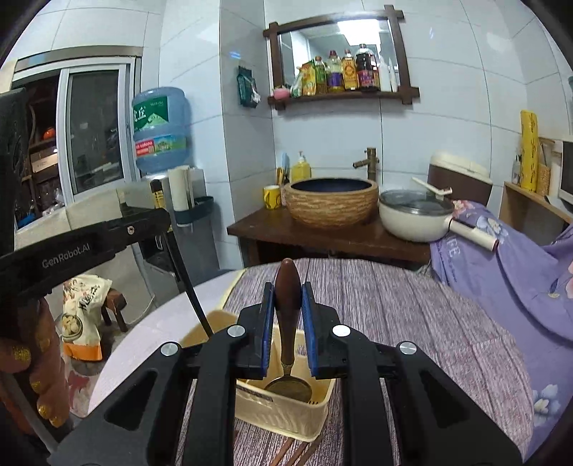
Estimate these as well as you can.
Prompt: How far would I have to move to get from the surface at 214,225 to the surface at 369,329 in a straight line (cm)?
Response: It comes to 89.5 cm.

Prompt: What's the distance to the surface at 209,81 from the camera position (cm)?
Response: 76.7 cm.

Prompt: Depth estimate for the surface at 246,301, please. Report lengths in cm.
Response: The surface at 246,301 sits about 45.5 cm away.

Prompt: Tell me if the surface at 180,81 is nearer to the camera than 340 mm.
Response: No.

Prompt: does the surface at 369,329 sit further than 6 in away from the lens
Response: Yes.

